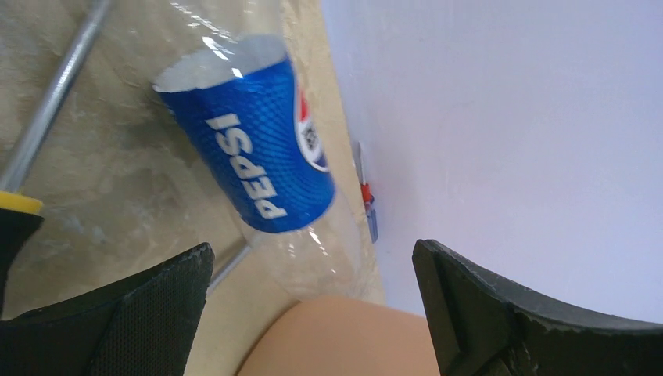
[request] Work out how far the gripper fingertips are from the plastic bottle.
[reply] Distance is 7.3 cm.
[request] Test item: indicate whether the blue Pepsi label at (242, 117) is located left or right of the gripper.
[reply] The answer is left.
[request] The blue Pepsi label: how far in front of the fingers, along the direction the hand points?
[reply] About 1.8 cm.
